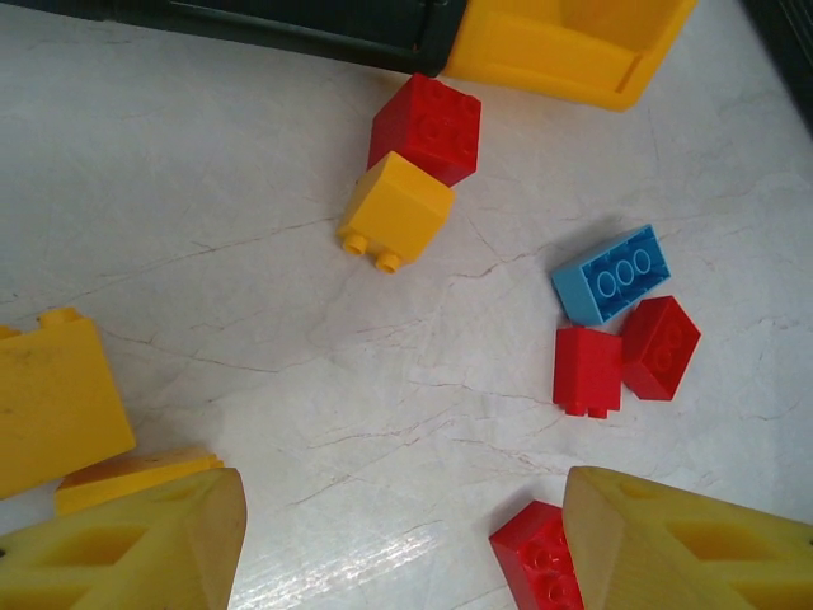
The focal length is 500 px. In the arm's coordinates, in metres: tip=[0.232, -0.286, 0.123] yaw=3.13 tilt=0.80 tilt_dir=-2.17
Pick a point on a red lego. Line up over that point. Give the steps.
Red lego: at (540, 566)
Where the gripper would land: (259, 450)
Error right in the picture ≈ 0.114 m
Error up in the picture ≈ -0.052 m
Picture right, in the arm's axes = (cos(yaw), sin(yaw)) = (cos(3.13), sin(3.13)) = (-1.000, 0.012)
Picture up, in the arm's axes = (-sin(yaw), cos(yaw)) = (-0.012, -1.000)
Move = error right × picture right + error up × picture up = 0.114 × (-1.000, 0.012) + (-0.052) × (-0.012, -1.000) = (-0.113, 0.053) m
New position = tip + move = (0.232, -0.286) + (-0.113, 0.053) = (0.119, -0.233) m
Distance to move = √((-0.113)² + 0.053²) = 0.125 m
Lined up before moving (within 0.02 m)? 0.125 ≥ 0.02, so no
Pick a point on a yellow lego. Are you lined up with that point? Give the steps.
Yellow lego: at (396, 210)
Where the gripper would land: (259, 450)
Error right in the picture ≈ 0.041 m
Error up in the picture ≈ 0.088 m
Picture right, in the arm's axes = (cos(yaw), sin(yaw)) = (cos(3.13), sin(3.13)) = (-1.000, 0.012)
Picture up, in the arm's axes = (-sin(yaw), cos(yaw)) = (-0.012, -1.000)
Move = error right × picture right + error up × picture up = 0.041 × (-1.000, 0.012) + 0.088 × (-0.012, -1.000) = (-0.042, -0.088) m
New position = tip + move = (0.232, -0.286) + (-0.042, -0.088) = (0.190, -0.374) m
Distance to move = √((-0.042)² + (-0.088)²) = 0.098 m
Lined up (within 0.02 m)? 0.098 ≥ 0.02, so no
